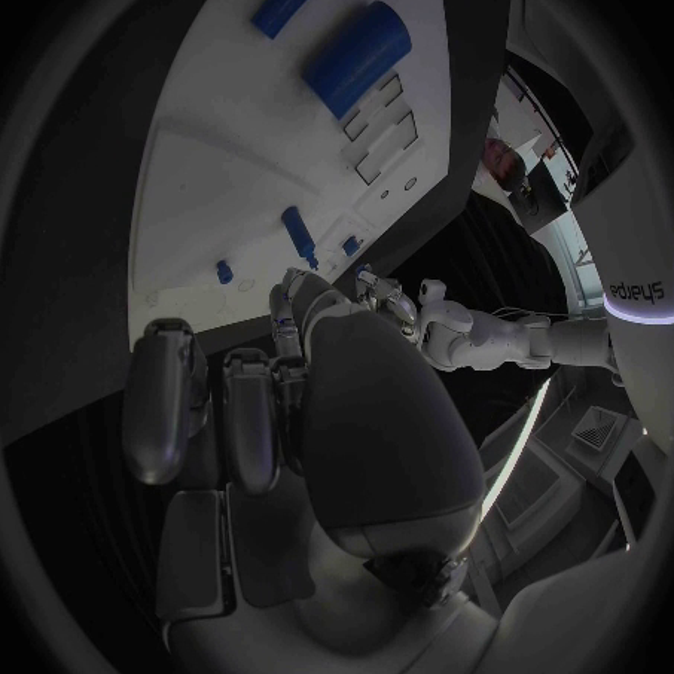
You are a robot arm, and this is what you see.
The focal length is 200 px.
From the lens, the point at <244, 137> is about 96 millimeters away.
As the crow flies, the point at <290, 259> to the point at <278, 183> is 119 millimeters.
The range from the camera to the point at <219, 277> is 157 millimeters.
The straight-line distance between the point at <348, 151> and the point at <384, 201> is 137 millimeters.
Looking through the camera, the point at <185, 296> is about 176 millimeters away.
